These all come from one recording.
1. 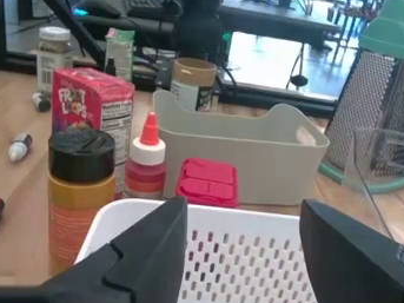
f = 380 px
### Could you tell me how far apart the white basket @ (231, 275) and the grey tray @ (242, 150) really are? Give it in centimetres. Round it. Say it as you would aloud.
fifteen centimetres

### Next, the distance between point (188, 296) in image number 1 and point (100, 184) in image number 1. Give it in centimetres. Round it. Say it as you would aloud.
ten centimetres

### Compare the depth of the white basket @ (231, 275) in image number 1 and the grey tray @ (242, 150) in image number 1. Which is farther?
the grey tray

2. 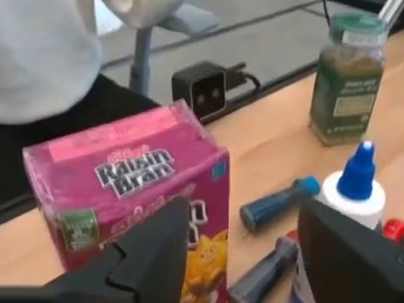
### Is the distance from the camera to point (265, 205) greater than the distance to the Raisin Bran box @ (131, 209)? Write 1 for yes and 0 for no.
1

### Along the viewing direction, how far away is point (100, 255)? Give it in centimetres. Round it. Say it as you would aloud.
seven centimetres

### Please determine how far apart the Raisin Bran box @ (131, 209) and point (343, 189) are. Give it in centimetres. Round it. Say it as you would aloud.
nine centimetres

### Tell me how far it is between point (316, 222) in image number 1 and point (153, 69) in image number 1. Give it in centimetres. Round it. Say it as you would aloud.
seventy-five centimetres

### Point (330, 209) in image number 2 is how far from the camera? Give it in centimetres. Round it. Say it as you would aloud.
nine centimetres

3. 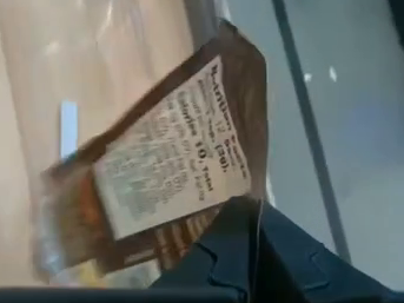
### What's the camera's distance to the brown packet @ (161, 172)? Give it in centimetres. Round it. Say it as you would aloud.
fourteen centimetres

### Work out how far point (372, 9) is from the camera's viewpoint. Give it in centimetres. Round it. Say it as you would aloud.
one hundred ninety-seven centimetres

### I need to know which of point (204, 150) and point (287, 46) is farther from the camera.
point (287, 46)

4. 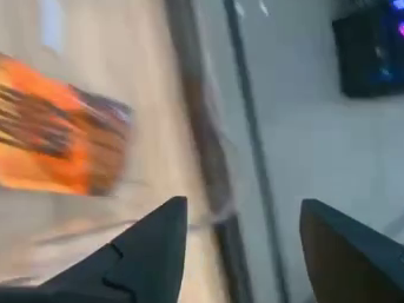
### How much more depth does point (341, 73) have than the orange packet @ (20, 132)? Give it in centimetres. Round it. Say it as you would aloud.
one hundred ninety-seven centimetres

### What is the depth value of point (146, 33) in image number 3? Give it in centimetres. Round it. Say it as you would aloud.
twenty-seven centimetres

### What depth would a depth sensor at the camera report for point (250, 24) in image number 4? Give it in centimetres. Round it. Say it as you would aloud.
one hundred seventy-one centimetres

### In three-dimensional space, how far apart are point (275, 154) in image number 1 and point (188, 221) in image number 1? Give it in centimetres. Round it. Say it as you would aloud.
sixteen centimetres

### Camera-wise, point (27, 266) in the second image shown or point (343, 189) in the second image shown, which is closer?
point (343, 189) in the second image shown

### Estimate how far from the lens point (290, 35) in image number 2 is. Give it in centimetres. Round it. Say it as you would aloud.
two hundred fifty centimetres

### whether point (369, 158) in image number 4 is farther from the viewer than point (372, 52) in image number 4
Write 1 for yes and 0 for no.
1

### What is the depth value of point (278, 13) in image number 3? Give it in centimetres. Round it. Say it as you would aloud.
one hundred sixty-two centimetres

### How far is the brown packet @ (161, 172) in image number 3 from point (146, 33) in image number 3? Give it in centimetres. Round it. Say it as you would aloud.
sixteen centimetres

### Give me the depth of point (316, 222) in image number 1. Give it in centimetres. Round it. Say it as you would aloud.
nine centimetres

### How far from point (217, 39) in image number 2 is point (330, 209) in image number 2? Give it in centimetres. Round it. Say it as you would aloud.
two hundred forty-nine centimetres

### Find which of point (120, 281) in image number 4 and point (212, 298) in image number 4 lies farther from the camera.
point (212, 298) in image number 4

